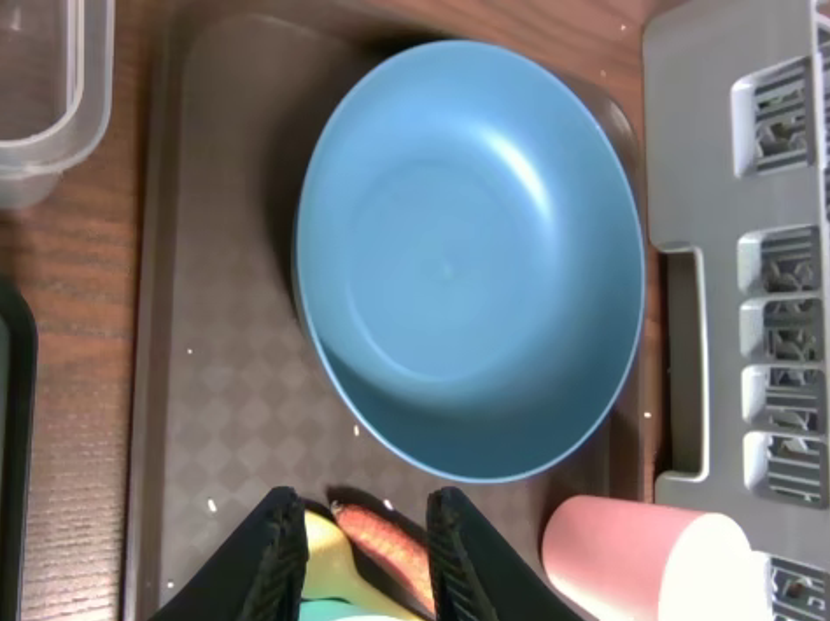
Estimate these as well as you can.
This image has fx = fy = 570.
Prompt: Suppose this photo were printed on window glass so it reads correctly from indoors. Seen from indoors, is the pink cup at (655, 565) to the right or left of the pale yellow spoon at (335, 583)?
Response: Right.

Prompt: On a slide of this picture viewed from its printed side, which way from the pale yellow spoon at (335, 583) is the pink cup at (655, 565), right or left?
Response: Right.

